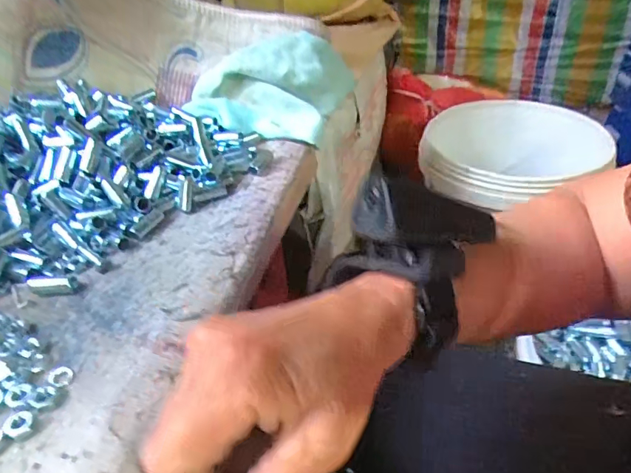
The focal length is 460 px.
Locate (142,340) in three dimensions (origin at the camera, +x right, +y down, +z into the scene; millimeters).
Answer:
(-123, 74, 328)

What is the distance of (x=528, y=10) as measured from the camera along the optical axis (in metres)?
1.090

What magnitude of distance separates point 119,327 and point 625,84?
47.44 inches

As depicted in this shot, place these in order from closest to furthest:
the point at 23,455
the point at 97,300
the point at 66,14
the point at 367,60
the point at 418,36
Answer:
the point at 23,455, the point at 97,300, the point at 66,14, the point at 367,60, the point at 418,36

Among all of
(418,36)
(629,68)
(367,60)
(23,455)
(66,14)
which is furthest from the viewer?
(418,36)

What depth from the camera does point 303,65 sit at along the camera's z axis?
0.557 metres

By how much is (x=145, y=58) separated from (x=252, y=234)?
1.089 feet

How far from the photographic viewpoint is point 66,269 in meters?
0.395

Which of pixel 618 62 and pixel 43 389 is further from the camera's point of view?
pixel 618 62

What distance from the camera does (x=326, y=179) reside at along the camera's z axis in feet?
2.201

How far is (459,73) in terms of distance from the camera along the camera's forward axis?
1.319m

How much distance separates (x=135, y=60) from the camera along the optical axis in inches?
23.19

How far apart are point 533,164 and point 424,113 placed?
25.2 centimetres

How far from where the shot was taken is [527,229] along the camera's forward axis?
0.880ft

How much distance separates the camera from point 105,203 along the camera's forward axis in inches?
17.09

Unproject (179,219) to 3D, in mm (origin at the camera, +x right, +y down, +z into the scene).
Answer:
(-129, -16, 440)

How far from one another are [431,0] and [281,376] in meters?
1.252

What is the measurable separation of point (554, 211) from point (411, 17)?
1.127m

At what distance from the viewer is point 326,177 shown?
2.190 ft

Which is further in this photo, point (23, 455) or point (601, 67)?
point (601, 67)

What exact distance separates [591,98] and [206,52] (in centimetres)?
102.6

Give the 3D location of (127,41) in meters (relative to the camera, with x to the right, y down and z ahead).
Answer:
(-0.235, -0.245, 0.581)

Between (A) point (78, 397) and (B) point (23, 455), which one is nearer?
(B) point (23, 455)
